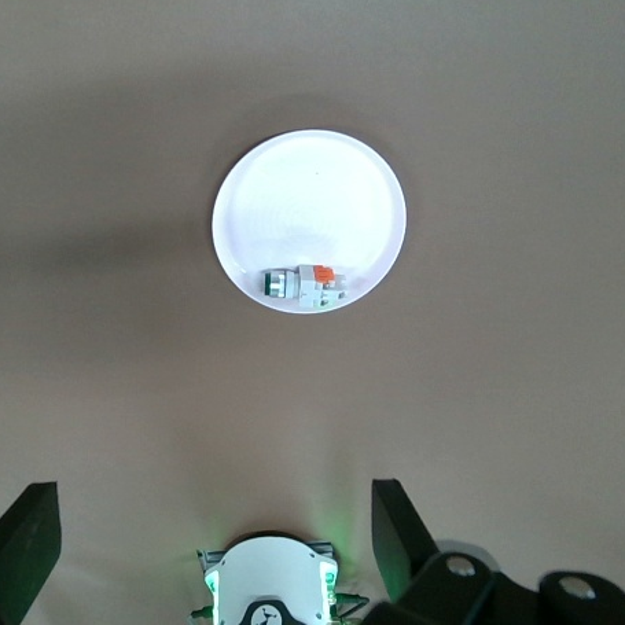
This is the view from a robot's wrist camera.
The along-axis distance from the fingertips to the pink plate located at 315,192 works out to 361 millimetres.
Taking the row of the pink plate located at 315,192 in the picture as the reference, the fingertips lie below it.
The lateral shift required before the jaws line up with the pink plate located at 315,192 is 76 millimetres right.
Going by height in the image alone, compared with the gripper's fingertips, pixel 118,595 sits lower.
